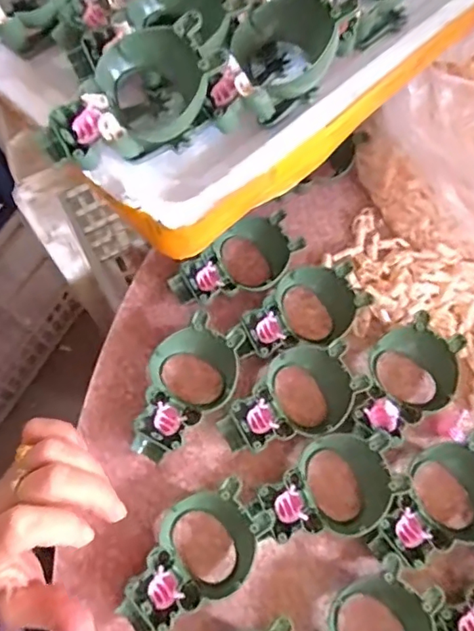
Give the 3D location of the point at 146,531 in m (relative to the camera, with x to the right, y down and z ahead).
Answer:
(-0.059, 0.142, 0.334)

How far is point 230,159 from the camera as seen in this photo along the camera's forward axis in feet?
0.896

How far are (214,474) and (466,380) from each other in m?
0.195

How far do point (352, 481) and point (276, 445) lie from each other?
0.185ft

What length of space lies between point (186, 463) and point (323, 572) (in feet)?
0.367

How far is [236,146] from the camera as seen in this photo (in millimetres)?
278

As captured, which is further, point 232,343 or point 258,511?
point 232,343

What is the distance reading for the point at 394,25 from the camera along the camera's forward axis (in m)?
0.315

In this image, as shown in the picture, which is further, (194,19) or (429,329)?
(429,329)

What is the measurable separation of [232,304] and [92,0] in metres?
0.224

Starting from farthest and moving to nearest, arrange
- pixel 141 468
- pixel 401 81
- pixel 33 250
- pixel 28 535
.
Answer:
pixel 33 250
pixel 141 468
pixel 401 81
pixel 28 535

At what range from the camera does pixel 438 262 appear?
1.283 ft

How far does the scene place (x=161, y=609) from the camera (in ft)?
1.013

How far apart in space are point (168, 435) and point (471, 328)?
236 mm

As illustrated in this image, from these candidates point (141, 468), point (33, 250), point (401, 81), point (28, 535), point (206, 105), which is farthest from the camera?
point (33, 250)

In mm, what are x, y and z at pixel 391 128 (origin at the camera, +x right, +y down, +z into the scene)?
(123, -150, 397)

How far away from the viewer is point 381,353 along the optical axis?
370 millimetres

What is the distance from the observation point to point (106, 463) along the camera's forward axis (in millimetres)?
347

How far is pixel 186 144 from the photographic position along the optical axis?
10.74 inches

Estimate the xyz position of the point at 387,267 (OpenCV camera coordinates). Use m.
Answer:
(0.118, -0.038, 0.393)

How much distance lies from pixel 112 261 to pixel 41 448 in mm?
438

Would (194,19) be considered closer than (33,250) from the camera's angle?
Yes

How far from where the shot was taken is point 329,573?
0.331 metres
